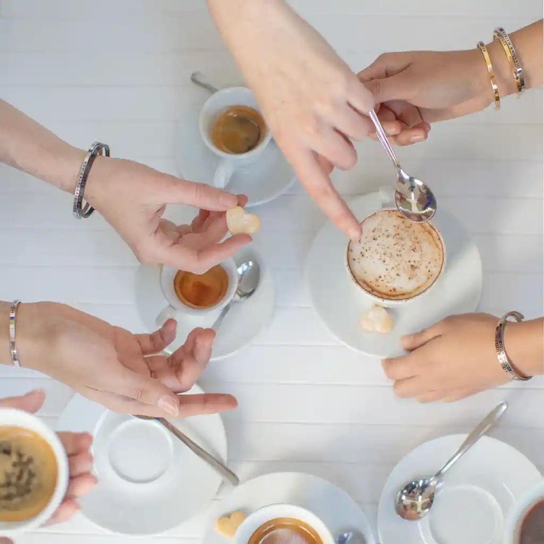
What is the distance between the camera and the white ceramic cup at column 393, row 300?
1. 0.366 meters
2. 0.743 meters
2
I need to know: is the white saucer at column 407, row 317 over 2 meters from the camera?
1. Yes
2. No
2
Taking pixel column 392, row 356 as the closer one, how much farther is pixel column 136, row 68?
1. 0.126 meters
2. 0.087 meters
3. 0.061 meters
1
